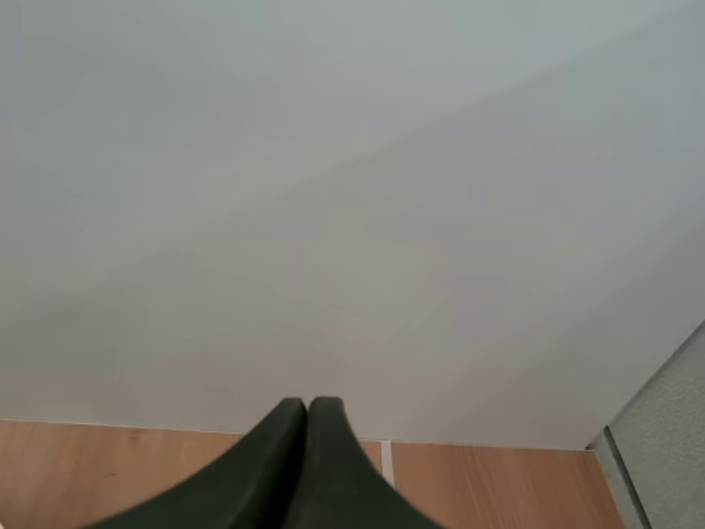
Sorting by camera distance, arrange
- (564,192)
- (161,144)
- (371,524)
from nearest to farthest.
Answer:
(371,524) → (161,144) → (564,192)

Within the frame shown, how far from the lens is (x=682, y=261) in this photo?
0.420m

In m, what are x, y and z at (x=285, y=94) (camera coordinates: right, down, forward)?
(-0.040, -0.102, 0.315)

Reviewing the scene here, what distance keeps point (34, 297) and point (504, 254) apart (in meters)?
0.379

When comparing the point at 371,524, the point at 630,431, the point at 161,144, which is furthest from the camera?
the point at 630,431

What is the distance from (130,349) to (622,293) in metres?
0.440

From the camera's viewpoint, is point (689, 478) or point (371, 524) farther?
point (689, 478)

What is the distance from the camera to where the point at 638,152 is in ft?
1.143

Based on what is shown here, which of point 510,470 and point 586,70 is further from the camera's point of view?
point 510,470

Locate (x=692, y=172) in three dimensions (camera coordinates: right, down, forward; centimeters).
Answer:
(24.2, -6.6, 36.1)

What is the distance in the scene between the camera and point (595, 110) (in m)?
0.326

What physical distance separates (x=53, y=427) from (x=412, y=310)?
0.404 m

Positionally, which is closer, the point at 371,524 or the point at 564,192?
the point at 371,524

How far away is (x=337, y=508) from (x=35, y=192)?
37.1cm

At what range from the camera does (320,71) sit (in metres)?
0.306

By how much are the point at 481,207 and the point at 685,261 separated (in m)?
0.192

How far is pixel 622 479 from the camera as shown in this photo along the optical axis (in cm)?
57.4

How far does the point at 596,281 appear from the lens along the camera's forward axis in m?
0.431

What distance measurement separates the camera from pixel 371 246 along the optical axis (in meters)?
0.398

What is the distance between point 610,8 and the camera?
0.285m

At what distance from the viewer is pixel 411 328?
465 millimetres

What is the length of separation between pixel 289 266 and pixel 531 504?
398 mm

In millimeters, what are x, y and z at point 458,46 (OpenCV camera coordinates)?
(61, -125, 297)
